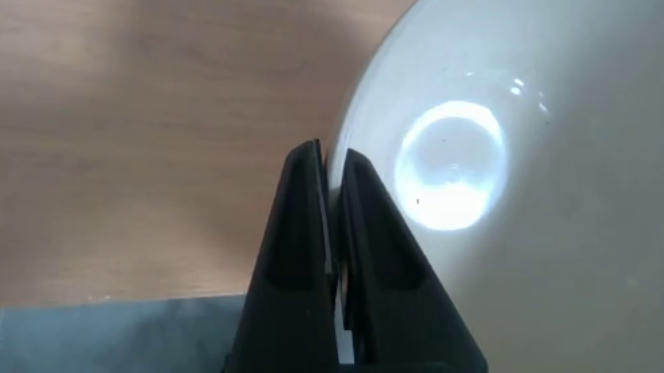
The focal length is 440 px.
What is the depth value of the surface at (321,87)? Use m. 0.216 meters
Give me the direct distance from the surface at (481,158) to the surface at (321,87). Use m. 0.089 meters
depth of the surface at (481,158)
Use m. 0.163 meters
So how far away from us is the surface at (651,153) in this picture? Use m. 0.144 meters
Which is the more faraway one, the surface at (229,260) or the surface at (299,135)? the surface at (299,135)
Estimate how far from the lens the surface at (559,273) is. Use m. 0.155 meters
